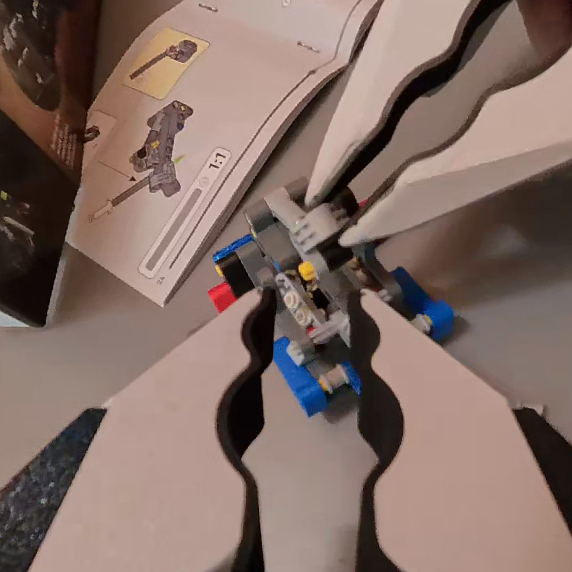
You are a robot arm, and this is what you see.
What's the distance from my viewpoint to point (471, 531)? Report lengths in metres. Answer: Point (471, 531) sits about 0.071 metres away.
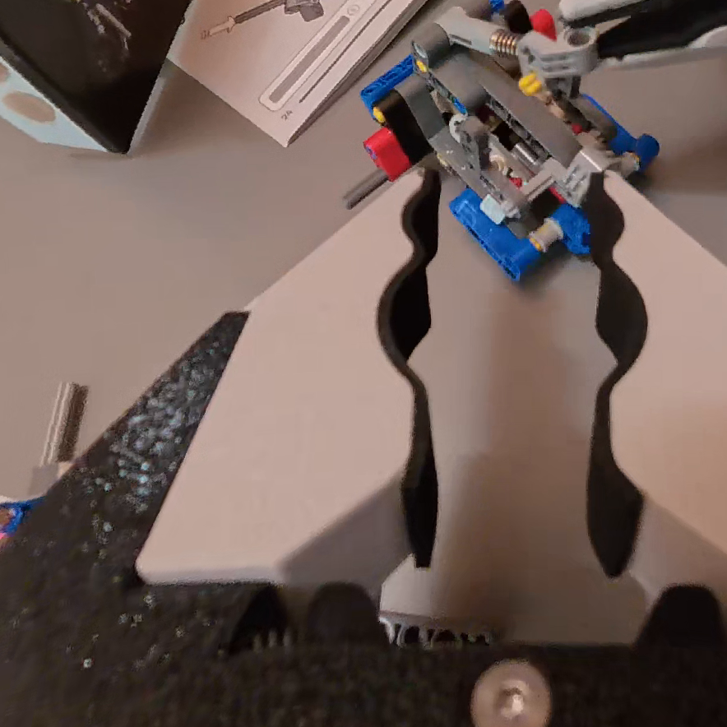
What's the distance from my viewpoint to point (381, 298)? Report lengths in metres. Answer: Point (381, 298) sits about 0.099 metres away.
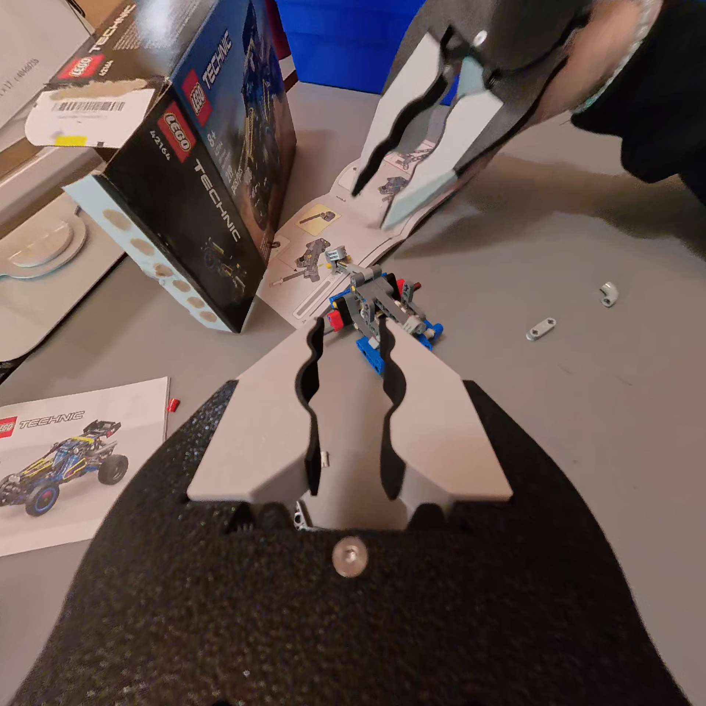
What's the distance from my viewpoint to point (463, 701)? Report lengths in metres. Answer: Point (463, 701) sits about 0.037 metres away.
